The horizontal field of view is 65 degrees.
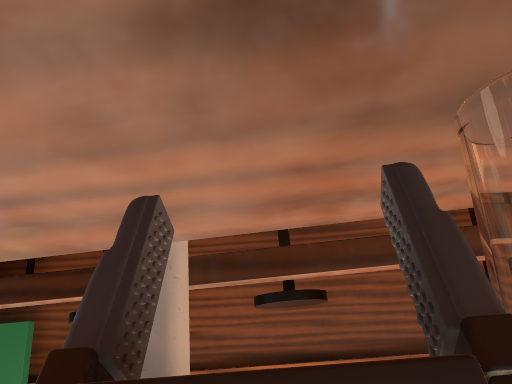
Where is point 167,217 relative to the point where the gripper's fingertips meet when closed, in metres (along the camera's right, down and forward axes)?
(-0.034, 0.006, 0.003)

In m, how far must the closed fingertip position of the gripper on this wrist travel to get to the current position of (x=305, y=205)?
0.105

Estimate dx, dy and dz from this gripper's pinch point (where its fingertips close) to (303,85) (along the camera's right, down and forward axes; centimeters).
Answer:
(1.0, -3.5, -0.6)

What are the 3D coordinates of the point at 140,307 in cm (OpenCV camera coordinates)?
(-3.0, 3.0, 10.5)

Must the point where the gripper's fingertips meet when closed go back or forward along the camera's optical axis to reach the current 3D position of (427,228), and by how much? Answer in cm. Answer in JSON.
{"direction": "back", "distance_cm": 3.3}

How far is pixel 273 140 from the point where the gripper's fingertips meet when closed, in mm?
34

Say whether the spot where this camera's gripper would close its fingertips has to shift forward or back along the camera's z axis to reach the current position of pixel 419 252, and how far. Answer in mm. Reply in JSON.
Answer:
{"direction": "back", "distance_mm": 37}

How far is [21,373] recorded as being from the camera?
2076mm

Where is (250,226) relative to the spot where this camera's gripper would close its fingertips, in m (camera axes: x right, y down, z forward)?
(-0.008, 0.020, 0.133)

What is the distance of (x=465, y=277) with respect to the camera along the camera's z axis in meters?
0.085

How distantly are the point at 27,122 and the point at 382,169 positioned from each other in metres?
0.113

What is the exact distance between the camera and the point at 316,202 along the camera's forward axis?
9.00 inches

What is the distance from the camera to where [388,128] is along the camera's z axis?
154 mm

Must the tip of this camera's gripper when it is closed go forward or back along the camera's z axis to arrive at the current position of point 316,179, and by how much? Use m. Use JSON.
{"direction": "forward", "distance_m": 0.066}

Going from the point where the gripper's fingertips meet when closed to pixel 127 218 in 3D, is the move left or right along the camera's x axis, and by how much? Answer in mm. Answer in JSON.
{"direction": "left", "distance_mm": 43}

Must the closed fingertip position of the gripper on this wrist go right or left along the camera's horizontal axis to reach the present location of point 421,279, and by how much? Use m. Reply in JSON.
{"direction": "right", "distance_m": 0.033}

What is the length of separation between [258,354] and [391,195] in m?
2.117

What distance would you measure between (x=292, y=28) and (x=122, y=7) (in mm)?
40

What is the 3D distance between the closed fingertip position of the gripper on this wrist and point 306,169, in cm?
5.8

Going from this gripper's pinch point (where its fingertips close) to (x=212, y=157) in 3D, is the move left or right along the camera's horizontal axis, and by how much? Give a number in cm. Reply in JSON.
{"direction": "left", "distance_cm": 2.2}
